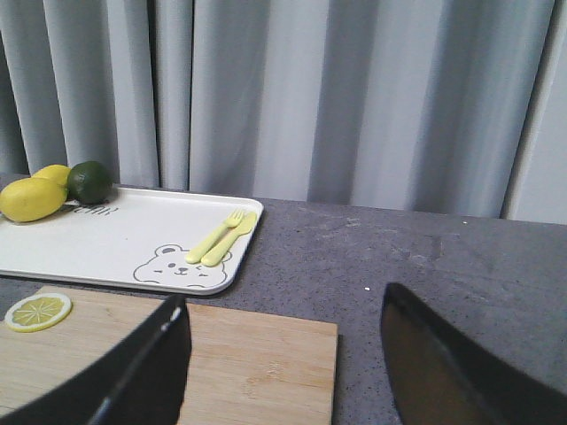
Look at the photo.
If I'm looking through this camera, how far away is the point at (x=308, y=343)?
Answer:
0.411 m.
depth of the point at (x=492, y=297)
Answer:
0.521 m.
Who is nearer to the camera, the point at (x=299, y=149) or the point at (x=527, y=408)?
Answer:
The point at (x=527, y=408).
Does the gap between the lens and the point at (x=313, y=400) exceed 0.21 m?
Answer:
Yes.
